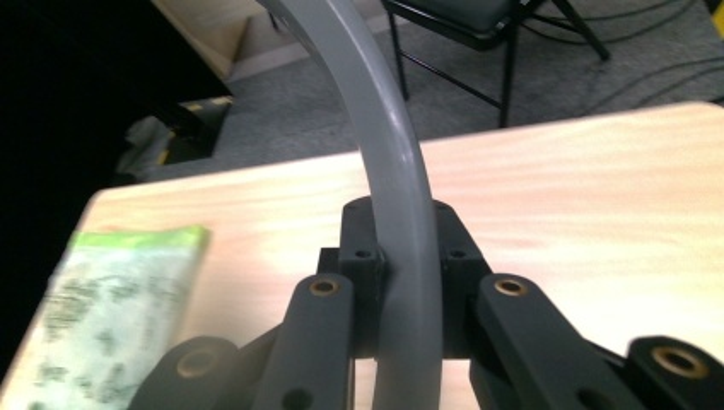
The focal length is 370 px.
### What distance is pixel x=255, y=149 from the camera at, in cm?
approximately 151.4 centimeters

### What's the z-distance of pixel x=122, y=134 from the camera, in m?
approximately 1.584 meters

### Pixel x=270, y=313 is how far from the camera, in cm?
approximately 37.3 centimeters

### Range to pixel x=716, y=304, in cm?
approximately 23.8 centimeters

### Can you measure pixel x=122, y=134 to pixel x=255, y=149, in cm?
approximately 60.5 centimeters

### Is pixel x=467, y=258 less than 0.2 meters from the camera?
yep

